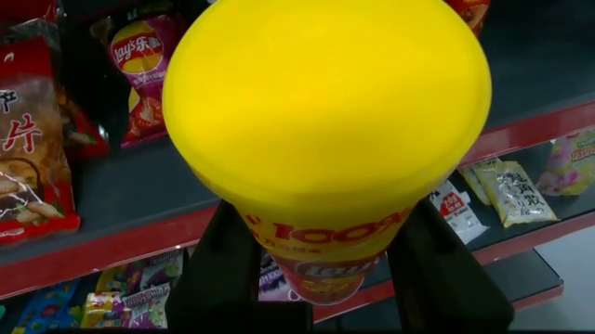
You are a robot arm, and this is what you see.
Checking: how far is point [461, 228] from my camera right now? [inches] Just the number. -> 29.0
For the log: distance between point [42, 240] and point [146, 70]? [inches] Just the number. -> 10.1
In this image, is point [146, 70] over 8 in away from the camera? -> yes
